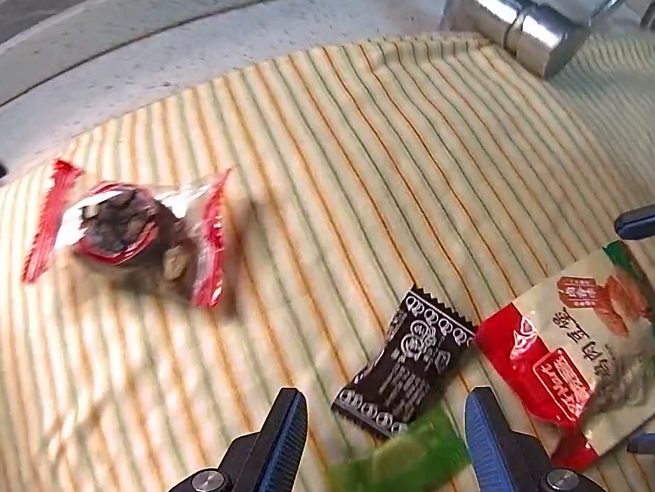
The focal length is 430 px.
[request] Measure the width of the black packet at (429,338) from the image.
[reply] 2.3 centimetres
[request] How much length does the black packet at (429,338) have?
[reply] 5.1 centimetres
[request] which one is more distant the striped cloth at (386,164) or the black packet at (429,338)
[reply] the striped cloth
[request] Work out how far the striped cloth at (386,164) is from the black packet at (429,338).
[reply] 8.4 centimetres
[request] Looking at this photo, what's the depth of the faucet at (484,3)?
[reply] 21.4 centimetres
